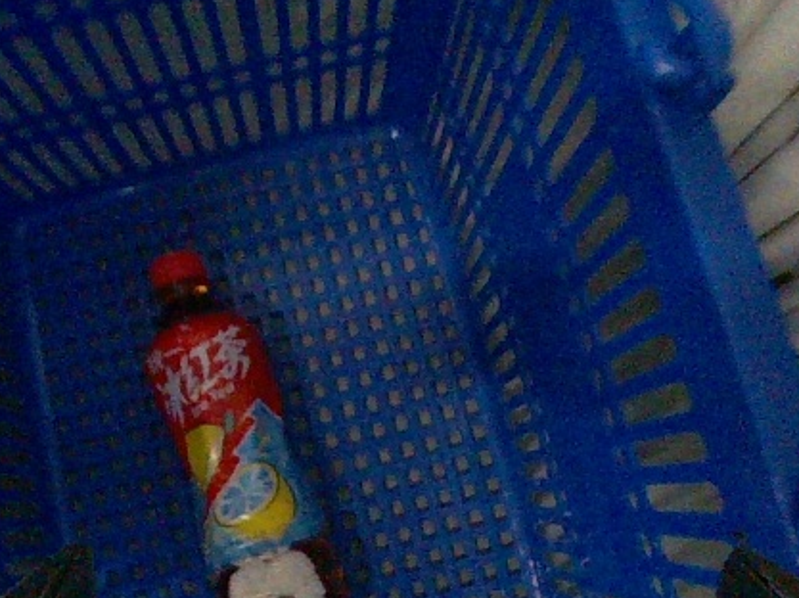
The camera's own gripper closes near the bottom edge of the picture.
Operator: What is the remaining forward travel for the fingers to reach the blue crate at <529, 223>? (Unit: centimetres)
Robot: 23.8
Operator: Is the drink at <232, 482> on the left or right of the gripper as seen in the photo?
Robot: left
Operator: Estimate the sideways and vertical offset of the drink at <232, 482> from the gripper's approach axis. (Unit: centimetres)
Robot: left: 6.0; down: 14.8
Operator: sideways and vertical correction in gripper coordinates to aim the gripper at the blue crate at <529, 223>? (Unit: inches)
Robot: right: 2.8; down: 1.0
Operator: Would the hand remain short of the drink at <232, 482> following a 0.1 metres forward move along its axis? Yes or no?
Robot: yes
